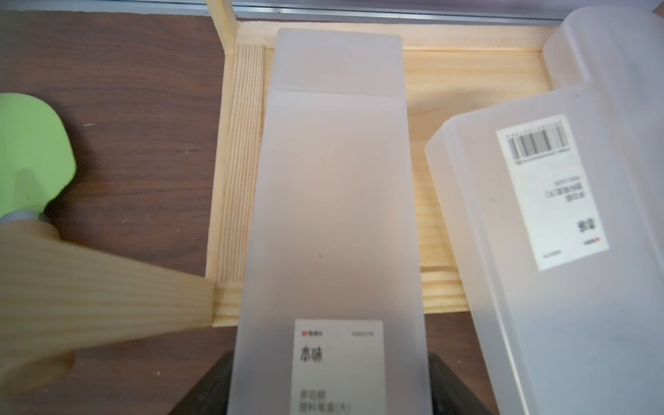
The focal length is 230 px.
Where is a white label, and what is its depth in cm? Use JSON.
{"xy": [550, 180], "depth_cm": 10.2}
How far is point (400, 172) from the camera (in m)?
0.100
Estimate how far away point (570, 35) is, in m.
0.150
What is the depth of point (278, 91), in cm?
11.0
